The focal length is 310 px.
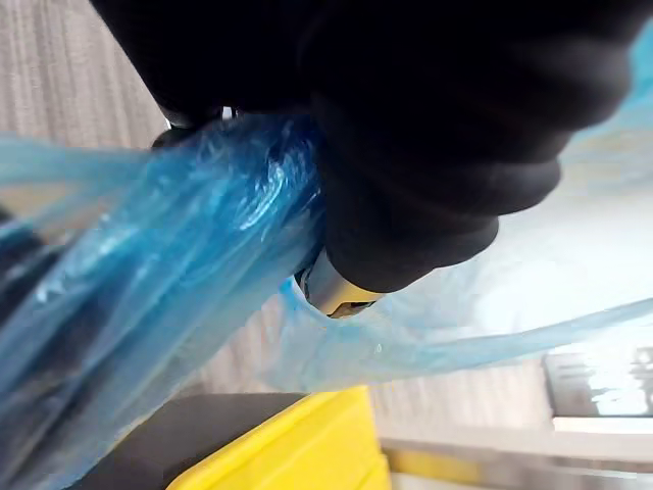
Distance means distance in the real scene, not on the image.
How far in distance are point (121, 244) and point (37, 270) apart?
19 mm

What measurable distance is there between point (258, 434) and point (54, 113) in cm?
67.5

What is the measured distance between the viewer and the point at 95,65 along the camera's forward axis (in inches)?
25.12

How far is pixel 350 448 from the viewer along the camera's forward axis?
37.0 cm

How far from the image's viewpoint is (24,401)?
0.066 meters

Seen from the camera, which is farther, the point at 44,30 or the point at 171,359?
the point at 44,30

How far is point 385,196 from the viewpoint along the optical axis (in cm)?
6.1

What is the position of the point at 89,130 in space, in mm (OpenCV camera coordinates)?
(-485, -246, 607)

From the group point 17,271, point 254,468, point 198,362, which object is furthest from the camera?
point 254,468

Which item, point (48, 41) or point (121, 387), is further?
point (48, 41)

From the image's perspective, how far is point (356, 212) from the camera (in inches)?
2.69

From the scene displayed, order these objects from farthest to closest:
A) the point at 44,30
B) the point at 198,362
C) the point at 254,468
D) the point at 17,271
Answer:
the point at 44,30 > the point at 254,468 > the point at 198,362 > the point at 17,271

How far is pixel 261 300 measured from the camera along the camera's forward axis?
0.094 metres

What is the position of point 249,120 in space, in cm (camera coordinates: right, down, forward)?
(-2.2, -3.5, 8.1)

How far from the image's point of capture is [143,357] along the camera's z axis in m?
0.074

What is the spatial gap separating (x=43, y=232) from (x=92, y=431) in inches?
1.99

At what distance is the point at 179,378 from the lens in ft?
0.300

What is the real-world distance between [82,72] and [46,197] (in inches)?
30.55

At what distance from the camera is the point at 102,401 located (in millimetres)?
75

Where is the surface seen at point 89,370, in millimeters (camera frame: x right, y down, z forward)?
(-57, 27, 71)

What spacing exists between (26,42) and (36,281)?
79.5cm

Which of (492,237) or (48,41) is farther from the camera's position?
(48,41)

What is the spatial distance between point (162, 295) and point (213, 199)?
26 mm
